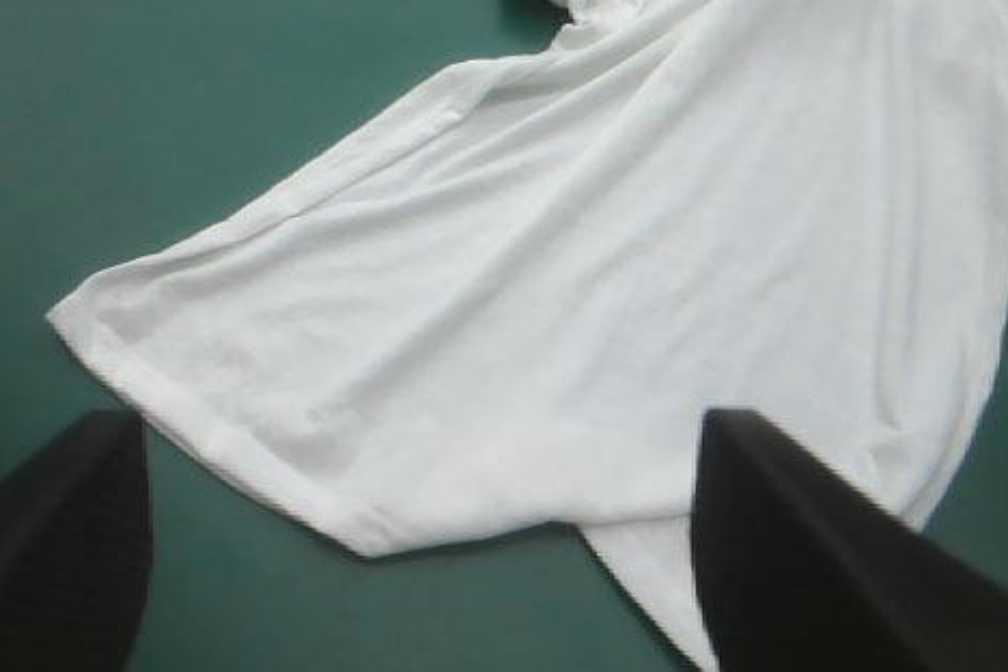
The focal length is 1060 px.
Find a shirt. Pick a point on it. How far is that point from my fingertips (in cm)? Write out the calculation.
Where the fingertips would meet: pixel (434, 482), depth ~ 12.0 cm
Shirt: pixel (688, 235), depth ~ 56.2 cm
Forward = object depth - fingertip depth = 56.2 - 12.0 = 44.2 cm
Right of the fingertips ~ 14.0 cm
Down from the fingertips ~ -1.4 cm
Straight-line distance = sqrt(forward**2 + right**2 + down**2) = sqrt(44.2**2 + 14.0**2 + (-1.4)**2) = 46.4 cm
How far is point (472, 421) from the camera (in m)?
0.51
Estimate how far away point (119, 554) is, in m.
0.11
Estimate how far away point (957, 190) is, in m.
0.58
